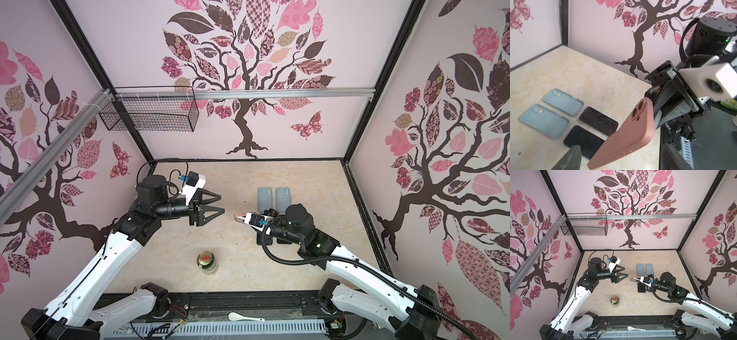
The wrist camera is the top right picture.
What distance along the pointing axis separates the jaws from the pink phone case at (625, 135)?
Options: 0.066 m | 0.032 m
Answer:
0.066 m
